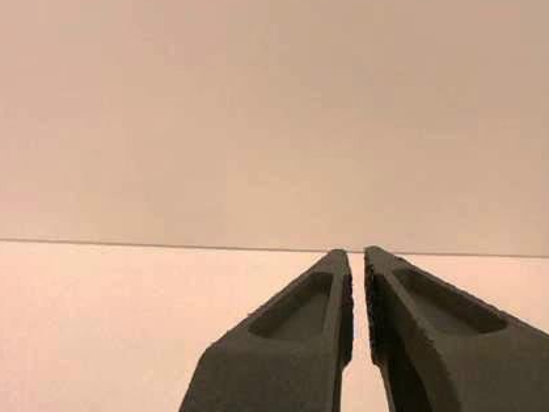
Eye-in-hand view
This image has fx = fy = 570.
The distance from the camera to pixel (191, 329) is 0.609 metres.
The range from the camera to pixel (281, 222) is 0.688 metres.
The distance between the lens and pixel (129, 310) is 0.625 metres.
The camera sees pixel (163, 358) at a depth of 0.579 metres.
